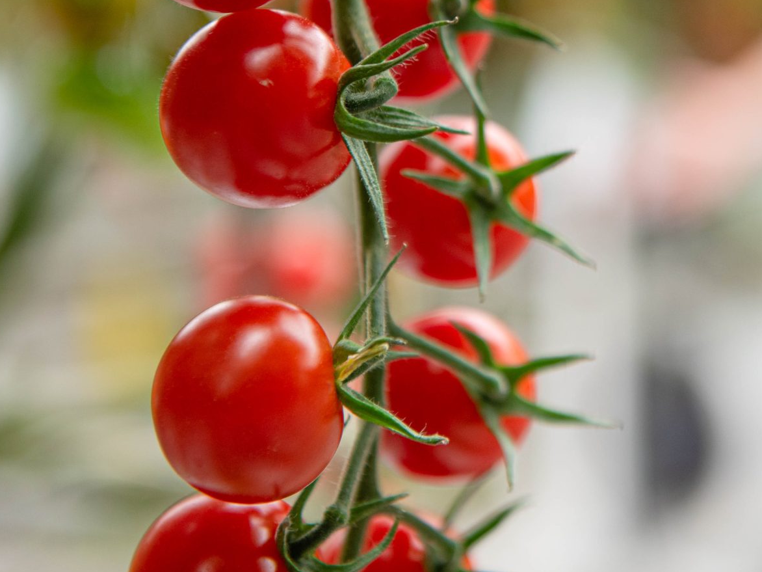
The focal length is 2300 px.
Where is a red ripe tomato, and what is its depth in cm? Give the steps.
Position in the image: (248, 401)
Endpoints: (237, 501), (259, 298)
Size in the image = √((259 - 237)² + (501 - 298)²) = 204 px
Physical size ≈ 3.0 cm
Distance from the camera = focal length · physical size / size in the image = 2300 · 3.0 / 204 = 33.8 cm
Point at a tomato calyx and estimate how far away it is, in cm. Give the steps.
Position in the image: (495, 384)
Endpoints: (391, 325), (610, 427)
Size in the image = √((610 - 391)² + (427 - 325)²) = 242 px
Physical size ≈ 3.5 cm
Distance from the camera = focal length · physical size / size in the image = 2300 · 3.5 / 242 = 33.3 cm
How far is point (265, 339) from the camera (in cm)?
33.7
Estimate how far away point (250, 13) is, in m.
0.336
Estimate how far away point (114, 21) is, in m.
0.415
